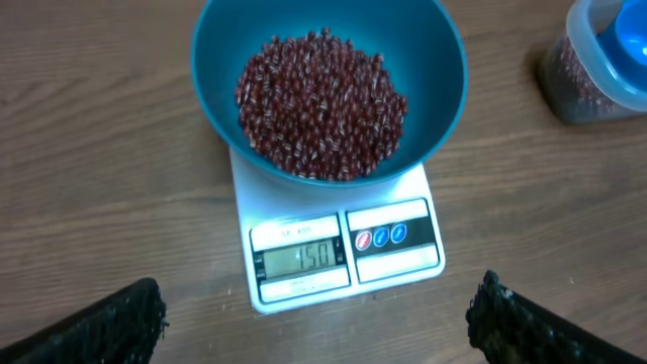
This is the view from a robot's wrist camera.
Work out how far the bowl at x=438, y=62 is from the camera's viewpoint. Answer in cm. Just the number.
22.7
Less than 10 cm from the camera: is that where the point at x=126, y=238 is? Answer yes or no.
No
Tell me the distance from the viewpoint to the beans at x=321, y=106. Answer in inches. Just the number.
9.4
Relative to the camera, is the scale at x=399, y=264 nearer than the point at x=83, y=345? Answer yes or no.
No
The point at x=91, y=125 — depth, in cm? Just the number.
27.3
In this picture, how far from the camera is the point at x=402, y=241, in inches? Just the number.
10.1
